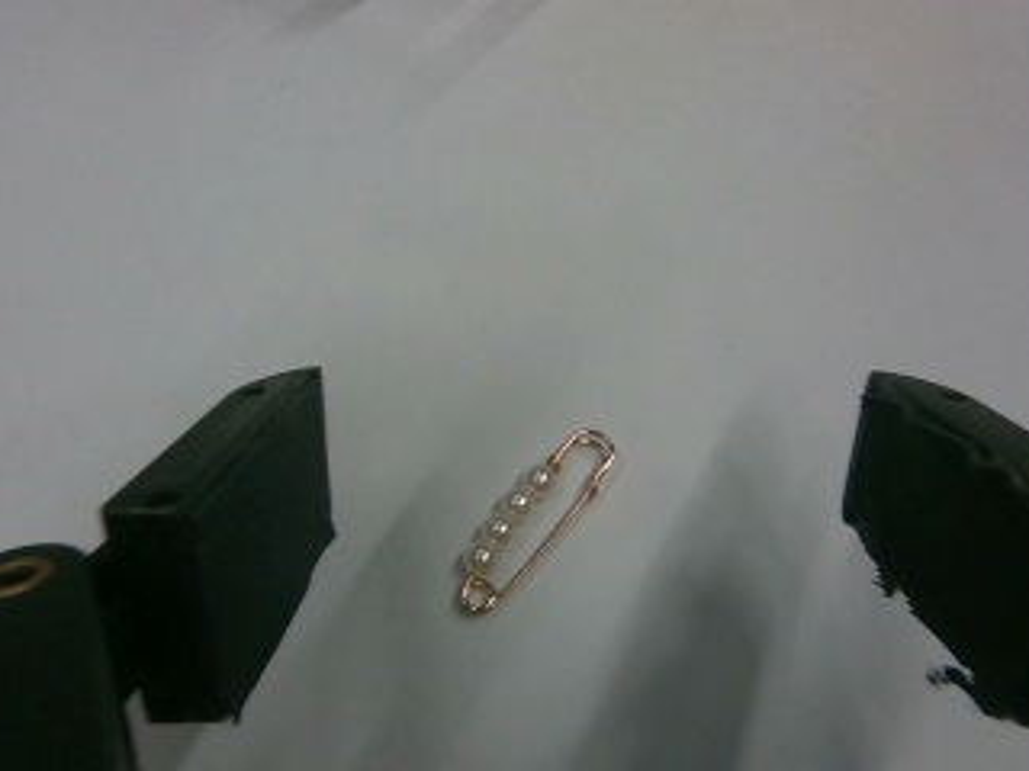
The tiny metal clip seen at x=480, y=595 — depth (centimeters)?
around 11.6 cm

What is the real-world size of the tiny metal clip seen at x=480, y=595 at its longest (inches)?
around 1.6 in

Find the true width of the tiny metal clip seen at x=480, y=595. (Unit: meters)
around 0.012 m

